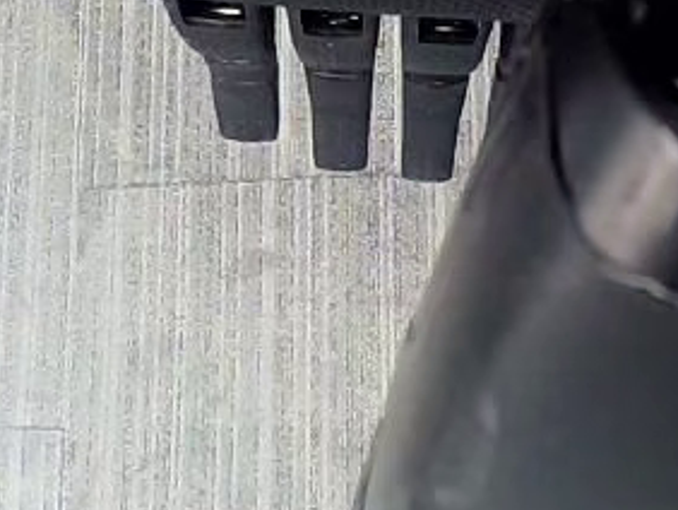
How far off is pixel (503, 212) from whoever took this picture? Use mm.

61 mm

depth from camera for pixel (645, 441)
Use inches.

2.4 in

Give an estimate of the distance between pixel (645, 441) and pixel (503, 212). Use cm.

2.3 cm

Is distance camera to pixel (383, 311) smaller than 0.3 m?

no

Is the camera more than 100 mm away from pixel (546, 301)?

no

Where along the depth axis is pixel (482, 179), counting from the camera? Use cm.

6.5 cm

